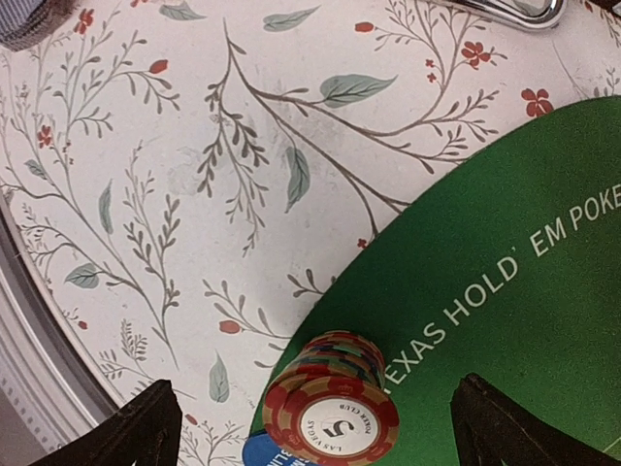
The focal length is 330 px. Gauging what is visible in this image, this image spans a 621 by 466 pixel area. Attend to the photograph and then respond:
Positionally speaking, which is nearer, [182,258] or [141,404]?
[141,404]

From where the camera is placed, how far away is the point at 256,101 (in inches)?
5.27

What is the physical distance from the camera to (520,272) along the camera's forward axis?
0.12 metres

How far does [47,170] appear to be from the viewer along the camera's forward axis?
15.7 centimetres

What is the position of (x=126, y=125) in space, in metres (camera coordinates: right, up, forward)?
(-0.095, 0.054, 0.145)

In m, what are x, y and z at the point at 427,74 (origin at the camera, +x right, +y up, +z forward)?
(0.048, 0.065, 0.122)

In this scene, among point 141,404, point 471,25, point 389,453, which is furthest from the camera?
point 389,453

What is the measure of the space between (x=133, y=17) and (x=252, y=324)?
17.6 cm

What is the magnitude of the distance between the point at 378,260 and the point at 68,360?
0.711 feet

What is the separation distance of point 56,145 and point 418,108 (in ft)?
0.66

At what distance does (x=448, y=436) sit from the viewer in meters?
0.14

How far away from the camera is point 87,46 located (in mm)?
144

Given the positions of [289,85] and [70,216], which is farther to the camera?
[70,216]

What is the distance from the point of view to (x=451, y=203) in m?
0.12

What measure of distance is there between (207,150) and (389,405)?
125mm

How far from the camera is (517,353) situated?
0.13 m

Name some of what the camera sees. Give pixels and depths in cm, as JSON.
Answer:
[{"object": "blue button disc", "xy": [260, 452], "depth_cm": 14.7}]

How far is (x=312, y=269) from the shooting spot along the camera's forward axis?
13.8cm
